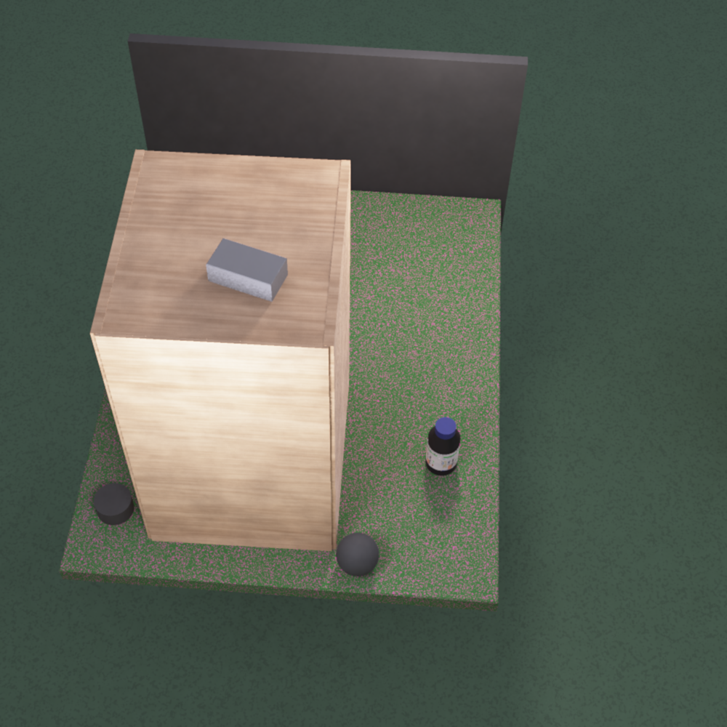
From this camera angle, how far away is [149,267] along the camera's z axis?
135.1cm

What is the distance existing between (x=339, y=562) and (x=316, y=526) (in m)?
0.059

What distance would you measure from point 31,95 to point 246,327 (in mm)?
2544

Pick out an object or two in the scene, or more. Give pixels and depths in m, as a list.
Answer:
- ball (357,554): 1.606 m
- cap (113,504): 1.680 m

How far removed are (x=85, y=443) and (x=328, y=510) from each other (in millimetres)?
1394

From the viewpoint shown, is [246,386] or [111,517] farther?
[111,517]

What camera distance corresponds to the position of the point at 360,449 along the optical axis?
69.85 inches

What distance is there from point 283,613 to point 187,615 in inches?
8.28

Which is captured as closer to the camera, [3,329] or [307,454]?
[307,454]

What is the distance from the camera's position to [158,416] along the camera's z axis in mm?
1414

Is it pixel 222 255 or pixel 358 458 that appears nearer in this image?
pixel 222 255

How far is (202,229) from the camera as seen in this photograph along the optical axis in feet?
4.551

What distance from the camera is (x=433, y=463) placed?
1.729 metres

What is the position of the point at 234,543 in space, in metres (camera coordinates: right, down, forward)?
(-0.184, 0.257, 1.670)

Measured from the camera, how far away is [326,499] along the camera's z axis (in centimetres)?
155.4

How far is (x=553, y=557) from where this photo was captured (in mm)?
2661

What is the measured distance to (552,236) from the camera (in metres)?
3.245

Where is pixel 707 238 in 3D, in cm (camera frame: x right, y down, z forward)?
(95.7, -34.8, 325.0)
